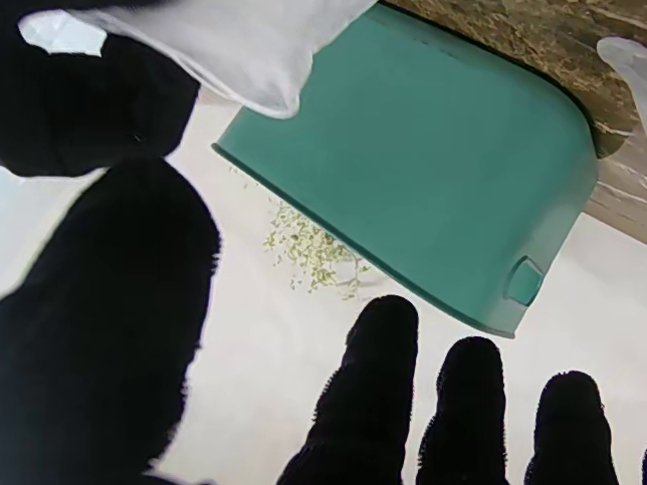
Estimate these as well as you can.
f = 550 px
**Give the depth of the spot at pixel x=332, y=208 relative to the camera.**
0.343 metres.

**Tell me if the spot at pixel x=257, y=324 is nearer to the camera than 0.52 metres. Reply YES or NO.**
NO.

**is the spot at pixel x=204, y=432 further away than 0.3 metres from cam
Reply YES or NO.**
YES.

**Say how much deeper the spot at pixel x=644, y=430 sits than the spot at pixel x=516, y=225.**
0.182 metres.

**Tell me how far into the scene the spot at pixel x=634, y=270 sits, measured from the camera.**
0.545 metres.

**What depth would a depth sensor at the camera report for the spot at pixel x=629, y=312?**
0.537 metres.

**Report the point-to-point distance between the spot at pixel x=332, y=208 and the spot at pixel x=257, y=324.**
0.488 metres.

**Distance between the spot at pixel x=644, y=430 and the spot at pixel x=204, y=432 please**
0.573 metres.

